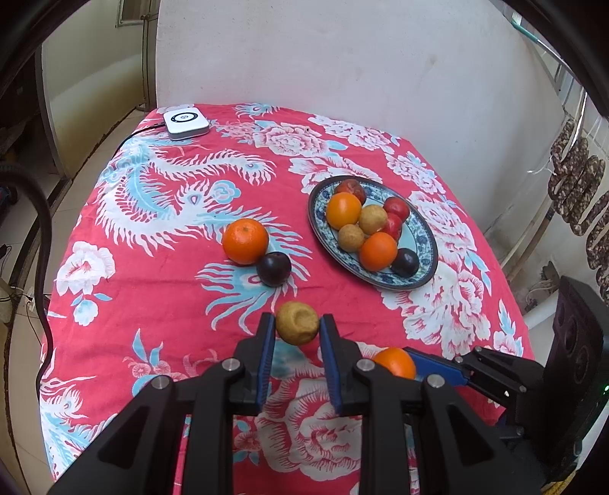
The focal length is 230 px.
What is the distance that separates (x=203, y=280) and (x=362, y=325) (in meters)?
0.124

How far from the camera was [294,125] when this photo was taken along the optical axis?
0.343 m

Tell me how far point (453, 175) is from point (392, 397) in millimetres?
750

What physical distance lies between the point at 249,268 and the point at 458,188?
771mm

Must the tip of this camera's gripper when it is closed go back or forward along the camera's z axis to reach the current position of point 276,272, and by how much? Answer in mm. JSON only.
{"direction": "forward", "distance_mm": 29}

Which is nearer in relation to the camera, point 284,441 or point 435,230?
point 284,441

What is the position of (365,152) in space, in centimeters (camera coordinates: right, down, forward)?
(12.0, -18.1, 34.7)

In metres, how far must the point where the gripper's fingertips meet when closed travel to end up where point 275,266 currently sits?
0.044

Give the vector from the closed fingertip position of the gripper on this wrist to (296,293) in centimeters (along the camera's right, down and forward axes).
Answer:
(0.2, -1.1, 4.4)

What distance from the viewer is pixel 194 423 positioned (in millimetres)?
50

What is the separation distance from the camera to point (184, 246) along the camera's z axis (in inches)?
6.89

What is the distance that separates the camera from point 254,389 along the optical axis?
7.2 centimetres

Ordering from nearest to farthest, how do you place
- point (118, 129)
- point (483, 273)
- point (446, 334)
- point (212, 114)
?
point (446, 334) → point (483, 273) → point (212, 114) → point (118, 129)

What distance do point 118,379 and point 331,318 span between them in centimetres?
14.3

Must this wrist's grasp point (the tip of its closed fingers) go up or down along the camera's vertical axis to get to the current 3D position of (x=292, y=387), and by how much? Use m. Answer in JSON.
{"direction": "down", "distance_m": 0.046}

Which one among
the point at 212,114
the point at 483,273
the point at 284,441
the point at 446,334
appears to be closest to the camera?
the point at 284,441

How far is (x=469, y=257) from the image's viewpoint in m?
0.258

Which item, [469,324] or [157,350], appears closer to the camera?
[157,350]

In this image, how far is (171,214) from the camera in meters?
0.189

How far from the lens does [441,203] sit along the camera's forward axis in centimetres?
32.0

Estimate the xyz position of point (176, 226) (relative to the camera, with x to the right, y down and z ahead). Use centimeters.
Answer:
(-10.2, -3.0, 18.3)

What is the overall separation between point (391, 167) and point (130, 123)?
1.988 meters

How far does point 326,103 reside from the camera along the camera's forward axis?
0.379 meters

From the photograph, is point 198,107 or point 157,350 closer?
point 157,350

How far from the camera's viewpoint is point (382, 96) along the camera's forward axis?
1.211ft

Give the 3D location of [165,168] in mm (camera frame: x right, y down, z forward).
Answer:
(-148, -106, 223)

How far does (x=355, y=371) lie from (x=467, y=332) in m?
0.198
